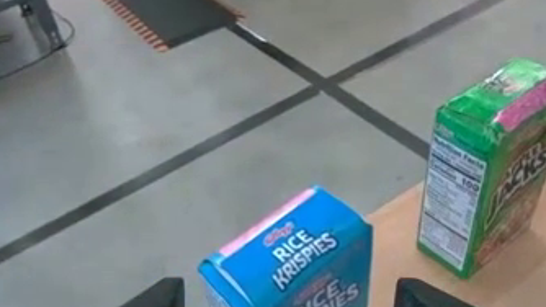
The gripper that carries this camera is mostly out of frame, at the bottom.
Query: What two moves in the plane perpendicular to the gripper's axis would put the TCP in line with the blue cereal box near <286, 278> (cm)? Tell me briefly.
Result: You'd move 0.6 centimeters right and 4.7 centimeters down.
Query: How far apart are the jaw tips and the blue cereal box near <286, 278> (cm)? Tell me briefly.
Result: Around 11.4 centimeters, I'd say.
